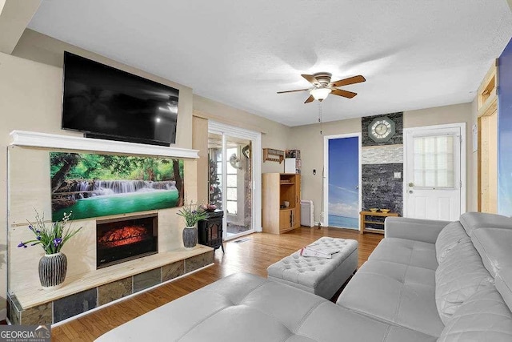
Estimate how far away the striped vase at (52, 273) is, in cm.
213.7
